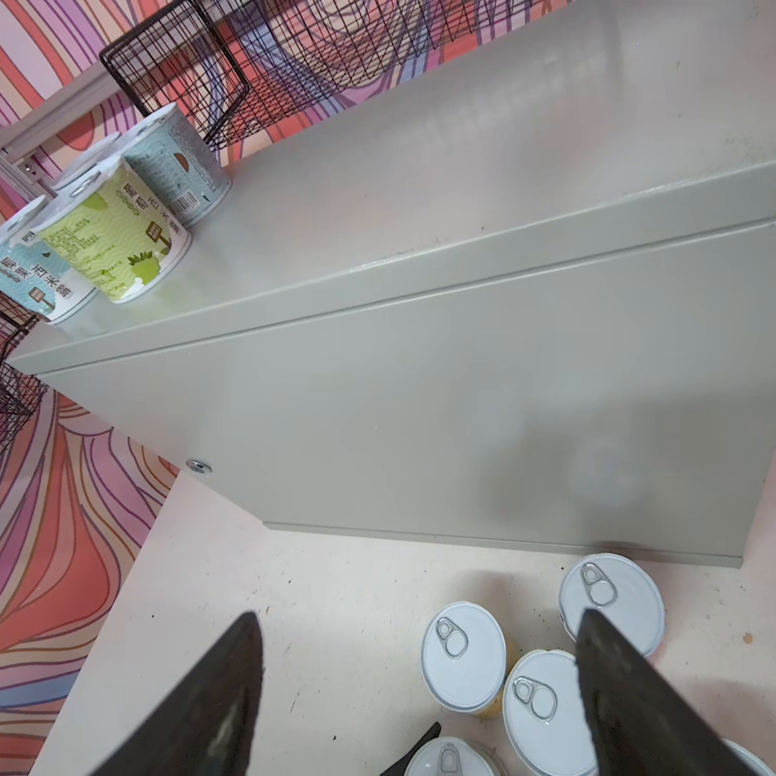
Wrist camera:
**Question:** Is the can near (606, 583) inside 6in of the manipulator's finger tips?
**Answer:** no

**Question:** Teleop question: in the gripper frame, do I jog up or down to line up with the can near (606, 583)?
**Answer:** down

